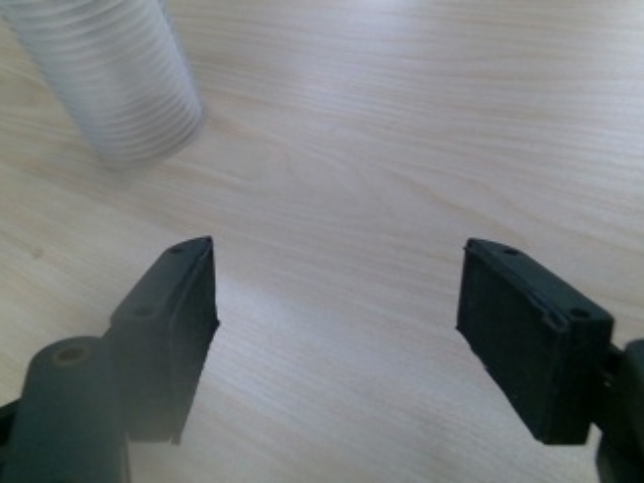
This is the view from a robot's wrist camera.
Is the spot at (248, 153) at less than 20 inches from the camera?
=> yep
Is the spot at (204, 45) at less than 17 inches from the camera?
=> yep
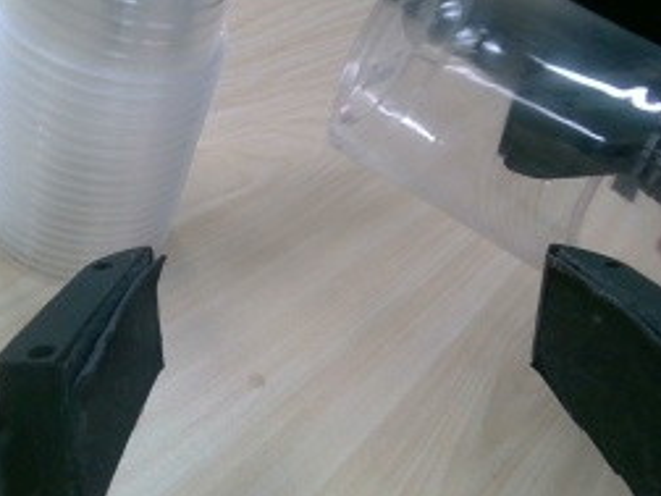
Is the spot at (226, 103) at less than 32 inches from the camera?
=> yep
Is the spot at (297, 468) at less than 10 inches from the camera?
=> yep
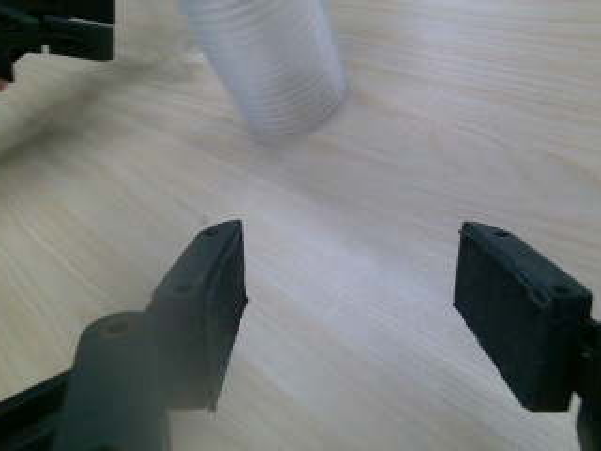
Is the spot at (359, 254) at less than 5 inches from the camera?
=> nope
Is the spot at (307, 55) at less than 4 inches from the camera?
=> nope
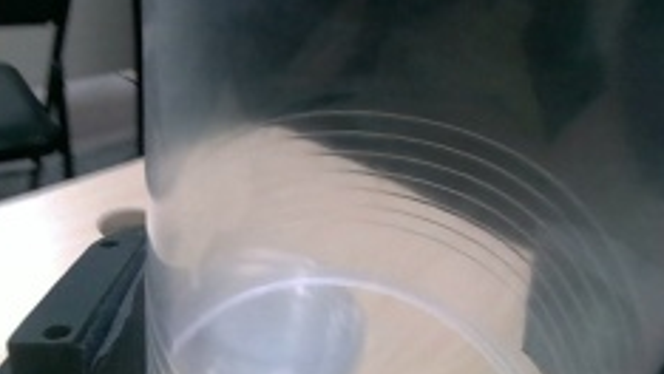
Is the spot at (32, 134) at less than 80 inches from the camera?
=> yep
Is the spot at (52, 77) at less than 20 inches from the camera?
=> nope
